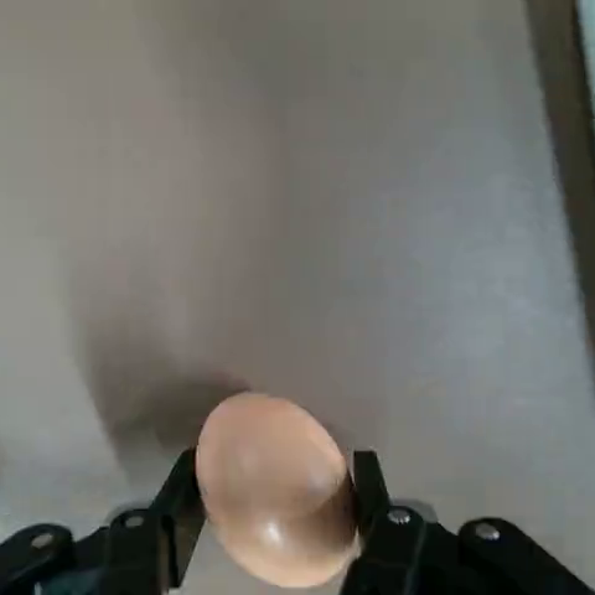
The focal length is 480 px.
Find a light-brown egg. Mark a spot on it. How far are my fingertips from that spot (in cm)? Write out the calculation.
Where the fingertips would meet: pixel (282, 467), depth ≈ 15.6 cm
Light-brown egg: pixel (273, 487), depth ≈ 12.4 cm
Ahead = object depth − fingertip depth = 12.4 − 15.6 = -3.2 cm
Right of the fingertips ≈ -0.1 cm
Down from the fingertips ≈ -0.6 cm
Straight-line distance = √(ahead² + right² + down²) = √((-3.2)² + (-0.1)² + (-0.6)²) = 3.3 cm
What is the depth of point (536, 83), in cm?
17.6
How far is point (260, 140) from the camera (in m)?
0.15
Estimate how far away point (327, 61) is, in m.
0.15
